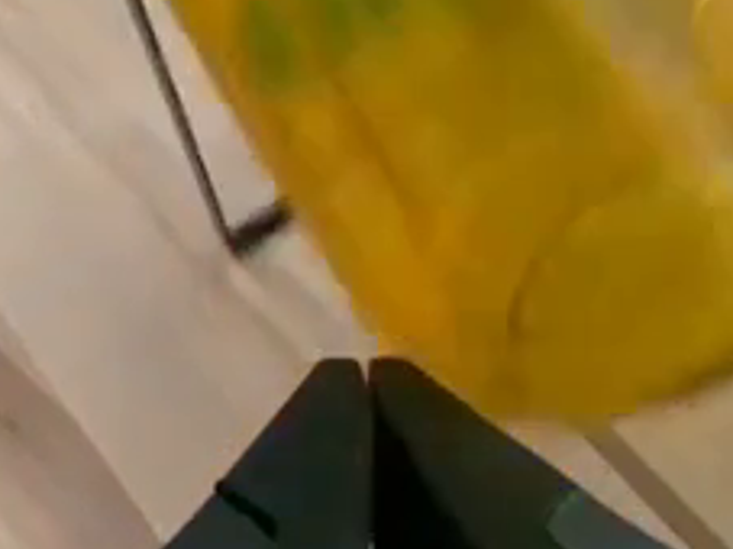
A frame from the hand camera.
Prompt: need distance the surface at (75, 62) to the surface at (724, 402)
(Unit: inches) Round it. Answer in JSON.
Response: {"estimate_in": 11}

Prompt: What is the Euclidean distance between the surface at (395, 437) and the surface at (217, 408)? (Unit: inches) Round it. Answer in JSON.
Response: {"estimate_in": 10}

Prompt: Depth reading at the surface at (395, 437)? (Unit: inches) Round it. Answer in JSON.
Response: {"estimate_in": 3}

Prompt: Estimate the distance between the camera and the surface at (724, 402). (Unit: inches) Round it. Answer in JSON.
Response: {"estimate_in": 13}

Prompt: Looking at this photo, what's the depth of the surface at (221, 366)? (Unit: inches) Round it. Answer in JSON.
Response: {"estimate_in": 14}

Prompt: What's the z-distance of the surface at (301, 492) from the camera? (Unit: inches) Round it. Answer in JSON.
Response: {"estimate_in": 3}

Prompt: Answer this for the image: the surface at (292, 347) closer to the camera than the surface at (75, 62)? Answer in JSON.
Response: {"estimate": true}

